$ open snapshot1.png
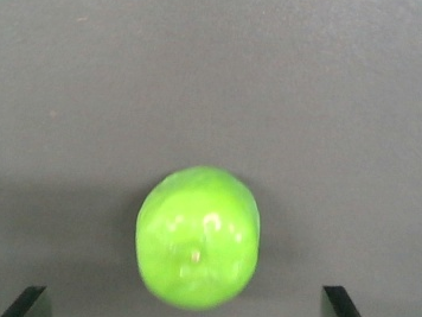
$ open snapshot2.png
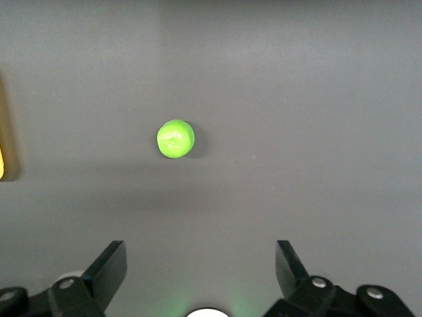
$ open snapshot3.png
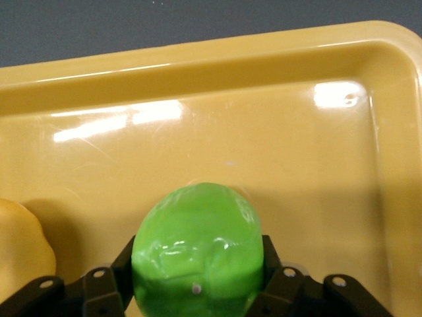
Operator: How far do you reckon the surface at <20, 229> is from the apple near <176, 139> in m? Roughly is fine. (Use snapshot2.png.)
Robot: 0.48
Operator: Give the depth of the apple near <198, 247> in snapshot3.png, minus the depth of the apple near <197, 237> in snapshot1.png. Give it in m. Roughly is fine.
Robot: -0.11
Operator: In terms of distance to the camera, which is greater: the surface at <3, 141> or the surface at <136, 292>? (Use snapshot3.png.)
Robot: surface at <3, 141>
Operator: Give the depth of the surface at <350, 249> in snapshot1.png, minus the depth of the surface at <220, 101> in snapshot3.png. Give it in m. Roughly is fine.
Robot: 0.13
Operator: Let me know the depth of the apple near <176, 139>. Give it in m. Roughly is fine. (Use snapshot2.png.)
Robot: 0.49
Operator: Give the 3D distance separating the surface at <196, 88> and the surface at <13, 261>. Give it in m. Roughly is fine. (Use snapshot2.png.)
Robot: 0.64
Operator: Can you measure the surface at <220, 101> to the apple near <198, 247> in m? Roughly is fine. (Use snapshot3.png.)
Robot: 0.10
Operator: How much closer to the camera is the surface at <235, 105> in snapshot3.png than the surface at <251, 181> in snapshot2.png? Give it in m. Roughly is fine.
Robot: 0.41
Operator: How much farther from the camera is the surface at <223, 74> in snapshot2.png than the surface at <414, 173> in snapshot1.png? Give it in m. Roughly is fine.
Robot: 0.23
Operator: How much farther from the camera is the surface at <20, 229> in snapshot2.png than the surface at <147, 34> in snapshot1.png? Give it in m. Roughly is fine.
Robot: 0.34
